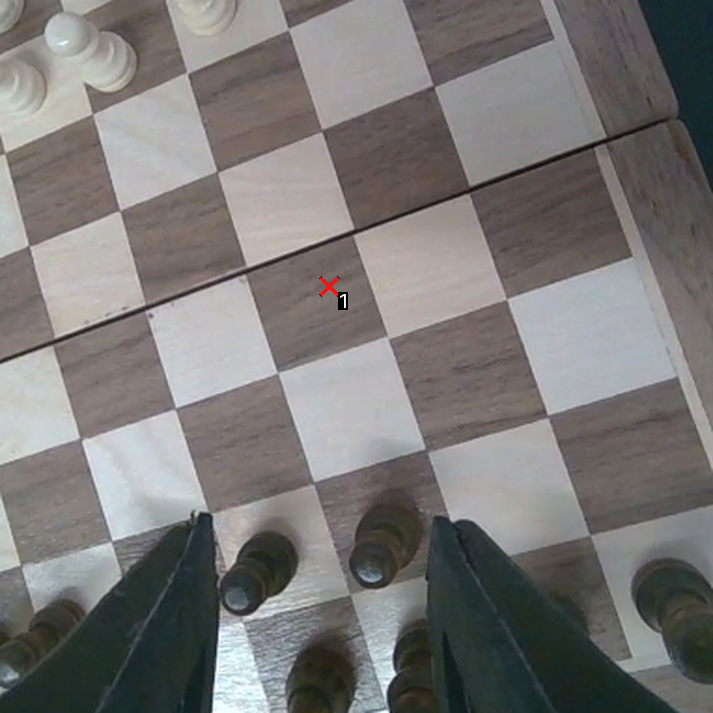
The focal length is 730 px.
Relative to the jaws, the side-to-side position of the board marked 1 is three millimetres to the right.
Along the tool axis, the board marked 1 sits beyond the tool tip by one hundred two millimetres.
